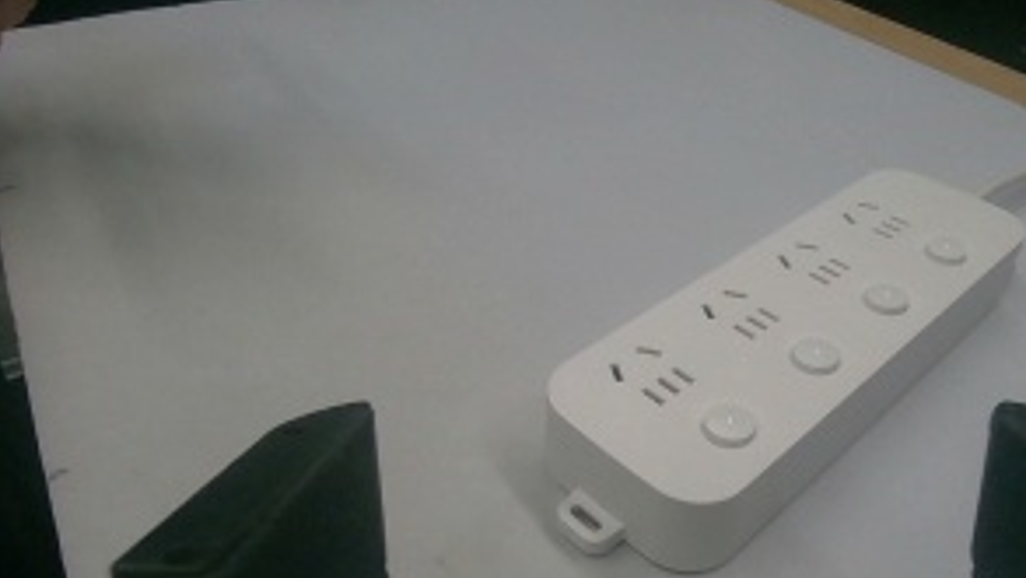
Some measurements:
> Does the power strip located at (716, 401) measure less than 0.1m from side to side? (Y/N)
Y
